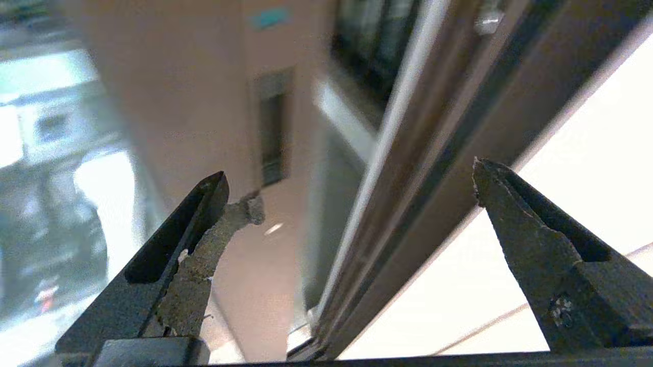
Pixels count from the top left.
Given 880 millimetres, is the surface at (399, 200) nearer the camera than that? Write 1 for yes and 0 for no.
1
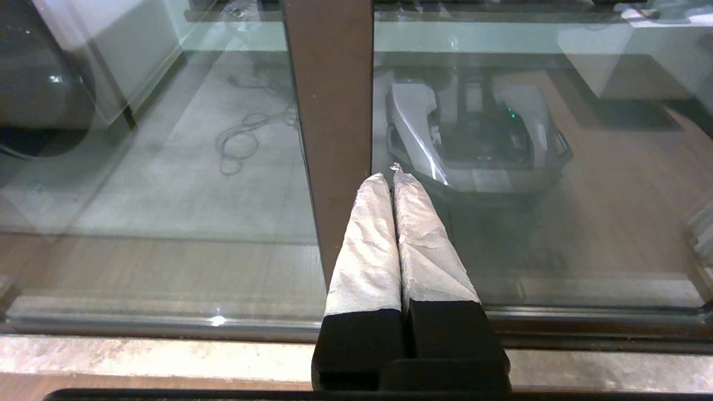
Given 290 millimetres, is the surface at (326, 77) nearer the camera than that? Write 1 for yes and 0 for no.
1
